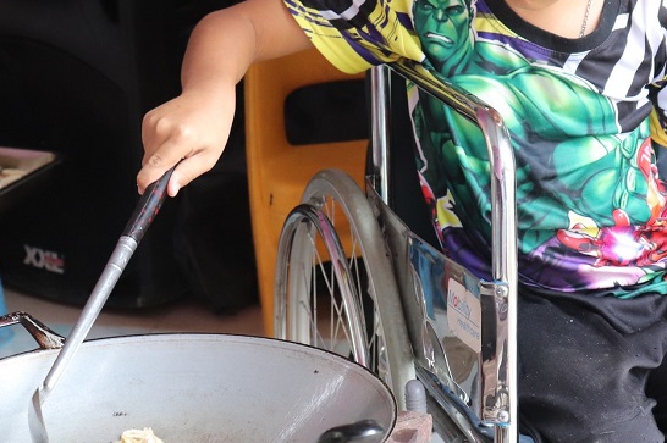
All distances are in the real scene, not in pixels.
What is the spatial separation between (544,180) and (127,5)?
4.02 feet

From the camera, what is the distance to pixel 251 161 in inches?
90.8

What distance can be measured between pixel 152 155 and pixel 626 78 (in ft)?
1.74

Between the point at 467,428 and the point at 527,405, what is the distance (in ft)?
0.30

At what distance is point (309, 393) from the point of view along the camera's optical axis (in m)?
1.22

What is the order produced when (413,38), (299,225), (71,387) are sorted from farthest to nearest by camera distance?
(299,225) > (413,38) > (71,387)

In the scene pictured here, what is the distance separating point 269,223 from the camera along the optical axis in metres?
2.31

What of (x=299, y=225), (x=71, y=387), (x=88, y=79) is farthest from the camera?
(x=88, y=79)

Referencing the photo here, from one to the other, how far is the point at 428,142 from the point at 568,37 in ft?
0.66

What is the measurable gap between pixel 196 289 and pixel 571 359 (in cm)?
137

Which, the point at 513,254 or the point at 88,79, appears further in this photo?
the point at 88,79

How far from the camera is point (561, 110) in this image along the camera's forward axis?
144 cm

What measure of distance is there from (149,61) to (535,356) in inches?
51.3

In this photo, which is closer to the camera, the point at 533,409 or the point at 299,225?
the point at 533,409

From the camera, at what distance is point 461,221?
1519mm

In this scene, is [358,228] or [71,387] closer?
[71,387]

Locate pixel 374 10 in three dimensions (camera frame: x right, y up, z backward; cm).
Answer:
(4, 22, -150)

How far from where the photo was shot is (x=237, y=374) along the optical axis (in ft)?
4.12

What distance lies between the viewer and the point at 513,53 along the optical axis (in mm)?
1438

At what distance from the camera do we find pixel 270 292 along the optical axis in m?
2.32

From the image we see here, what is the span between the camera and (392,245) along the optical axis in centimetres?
158

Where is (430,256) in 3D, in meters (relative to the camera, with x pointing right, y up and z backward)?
(0.10, -0.04, -1.48)

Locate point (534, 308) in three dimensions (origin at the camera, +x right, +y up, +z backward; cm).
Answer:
(21, -9, -146)
